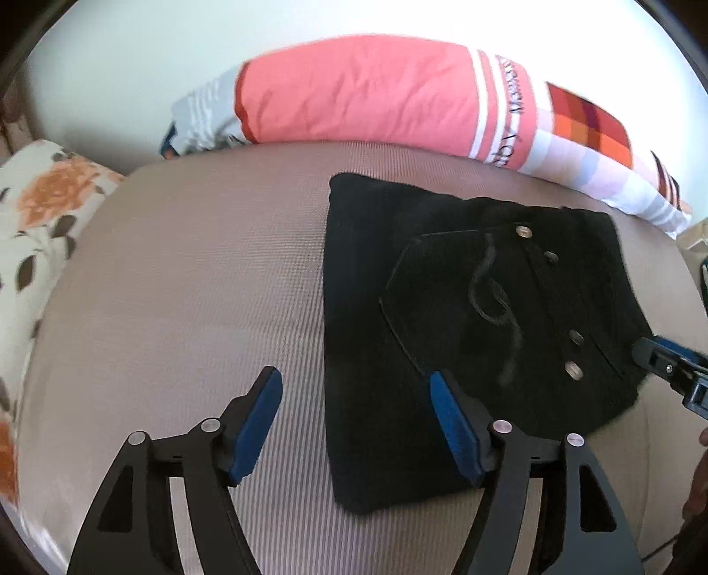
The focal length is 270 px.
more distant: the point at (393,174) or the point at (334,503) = the point at (393,174)
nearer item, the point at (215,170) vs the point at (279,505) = the point at (279,505)
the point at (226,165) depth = 0.309 meters
